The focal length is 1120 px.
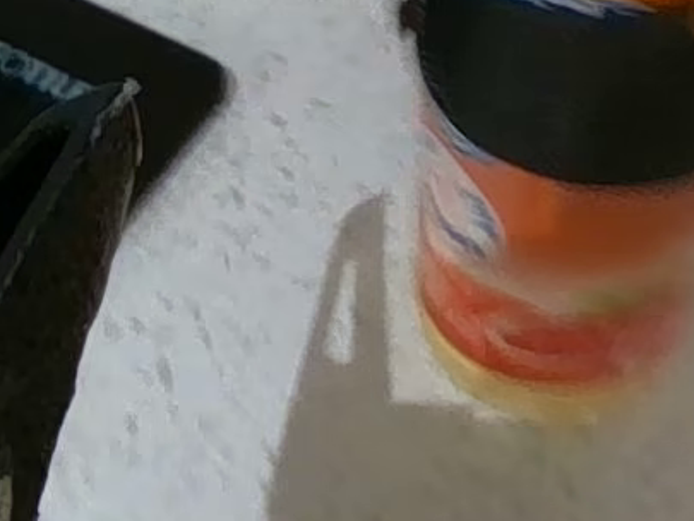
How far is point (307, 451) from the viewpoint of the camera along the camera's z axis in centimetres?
20.8

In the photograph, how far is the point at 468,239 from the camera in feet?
0.56

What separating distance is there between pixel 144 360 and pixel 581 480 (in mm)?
85

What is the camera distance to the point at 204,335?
219mm

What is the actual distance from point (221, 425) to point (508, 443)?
53mm

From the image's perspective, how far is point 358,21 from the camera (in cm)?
25.5

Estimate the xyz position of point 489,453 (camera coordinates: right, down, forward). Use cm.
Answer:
(2.7, 3.5, 20.7)

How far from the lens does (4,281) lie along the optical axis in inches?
3.87

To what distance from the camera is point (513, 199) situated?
6.14 inches

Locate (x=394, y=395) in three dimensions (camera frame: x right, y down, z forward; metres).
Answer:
(0.010, 0.025, 0.213)

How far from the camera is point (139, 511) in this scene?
0.668 ft

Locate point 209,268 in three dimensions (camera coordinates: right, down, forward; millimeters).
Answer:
(-27, 1, 226)

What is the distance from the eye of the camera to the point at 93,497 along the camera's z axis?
0.20 m

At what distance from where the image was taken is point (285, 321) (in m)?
0.22
